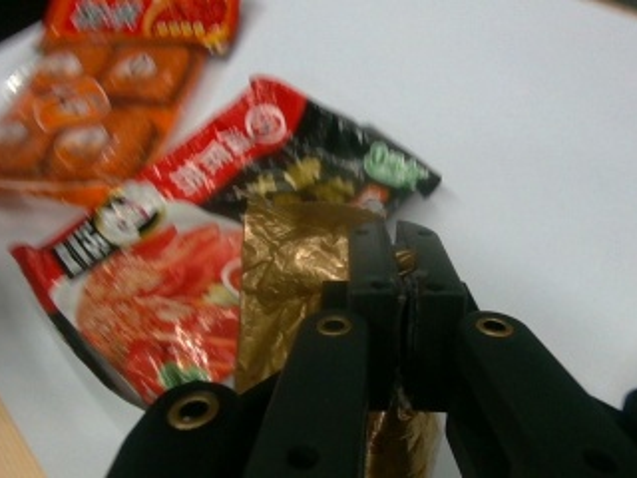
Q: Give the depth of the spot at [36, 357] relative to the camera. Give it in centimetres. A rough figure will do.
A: 26 centimetres
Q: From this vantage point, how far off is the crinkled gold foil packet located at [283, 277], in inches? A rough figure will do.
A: 4 inches
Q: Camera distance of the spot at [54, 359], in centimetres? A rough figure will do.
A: 26 centimetres
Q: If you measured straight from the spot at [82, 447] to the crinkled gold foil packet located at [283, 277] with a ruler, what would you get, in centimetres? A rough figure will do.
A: 19 centimetres
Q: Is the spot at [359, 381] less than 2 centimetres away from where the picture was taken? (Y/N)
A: N
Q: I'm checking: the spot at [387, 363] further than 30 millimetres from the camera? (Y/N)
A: Y
